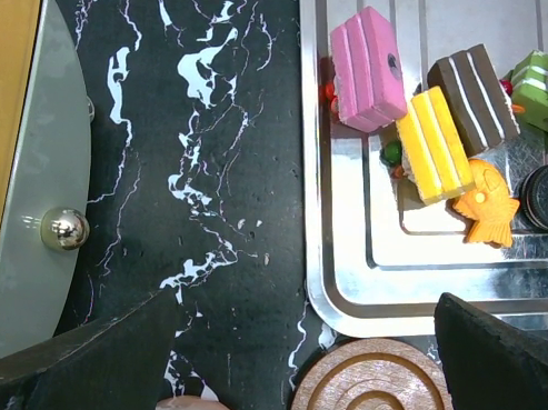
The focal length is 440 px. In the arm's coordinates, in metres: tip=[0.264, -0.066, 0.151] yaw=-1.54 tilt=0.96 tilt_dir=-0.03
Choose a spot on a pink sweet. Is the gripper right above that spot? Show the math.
Pink sweet: pixel (365, 50)
Spot straight below the gripper: (290, 293)
Gap right in the image ≈ 0.041 m
Gap up in the image ≈ 0.145 m
Image right, in the arm's axes = (cos(yaw), sin(yaw)) = (cos(-1.54), sin(-1.54)) = (0.031, -1.000)
Image up, in the arm's axes = (-sin(yaw), cos(yaw)) = (1.000, 0.031)
Move = gap right × image right + gap up × image up = 0.041 × (0.031, -1.000) + 0.145 × (1.000, 0.031) = (0.146, -0.037) m
New position = tip + move = (0.264, -0.066) + (0.146, -0.037) = (0.410, -0.103) m
Length of the move = √(0.146² + (-0.037)²) = 0.151 m
Lined up (within 0.02 m)? 0.151 ≥ 0.02, so no
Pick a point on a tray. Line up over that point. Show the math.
Tray: pixel (385, 255)
Spot straight below the gripper: (290, 293)
Gap right in the image ≈ 0.063 m
Gap up in the image ≈ 0.026 m
Image right, in the arm's axes = (cos(yaw), sin(yaw)) = (cos(-1.54), sin(-1.54)) = (0.031, -1.000)
Image up, in the arm's axes = (-sin(yaw), cos(yaw)) = (1.000, 0.031)
Move = gap right × image right + gap up × image up = 0.063 × (0.031, -1.000) + 0.026 × (1.000, 0.031) = (0.028, -0.062) m
New position = tip + move = (0.264, -0.066) + (0.028, -0.062) = (0.292, -0.128) m
Length of the move = √(0.028² + (-0.062)²) = 0.068 m
Lined up before the move (within 0.02 m)? 0.068 ≥ 0.02, so no
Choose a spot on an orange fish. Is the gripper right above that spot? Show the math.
Orange fish: pixel (488, 205)
Spot straight below the gripper: (290, 293)
Gap right in the image ≈ 0.127 m
Gap up in the image ≈ 0.058 m
Image right, in the arm's axes = (cos(yaw), sin(yaw)) = (cos(-1.54), sin(-1.54)) = (0.031, -1.000)
Image up, in the arm's axes = (-sin(yaw), cos(yaw)) = (1.000, 0.031)
Move = gap right × image right + gap up × image up = 0.127 × (0.031, -1.000) + 0.058 × (1.000, 0.031) = (0.062, -0.125) m
New position = tip + move = (0.264, -0.066) + (0.062, -0.125) = (0.326, -0.191) m
Length of the move = √(0.062² + (-0.125)²) = 0.140 m
Lined up (within 0.02 m)? 0.140 ≥ 0.02, so no
